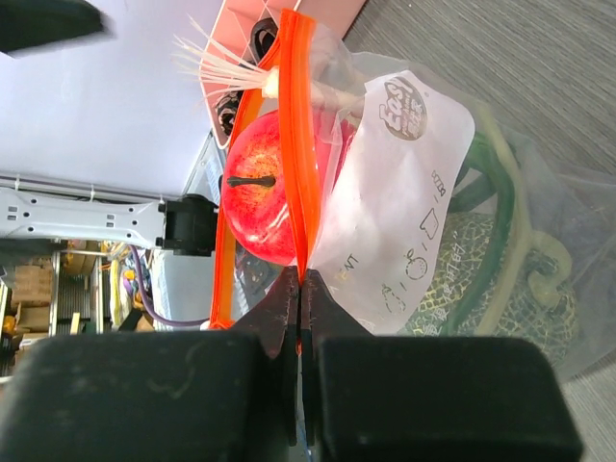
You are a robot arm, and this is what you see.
> Say the depth of the zipper near (300, 144).
13.3 centimeters.
> Quick check: how far is the zipper near (300, 144) from the surface at (204, 170)?
73.6 centimeters.
> Can you tell how far the surface at (142, 92) is from the camera?
69.9 centimeters.
> If I'm looking through this camera, how far away is the green onion near (505, 184)?
29.5 centimeters.
> Is the netted melon near (460, 258) more remote from the camera than the surface at (18, 332)?
Nope.
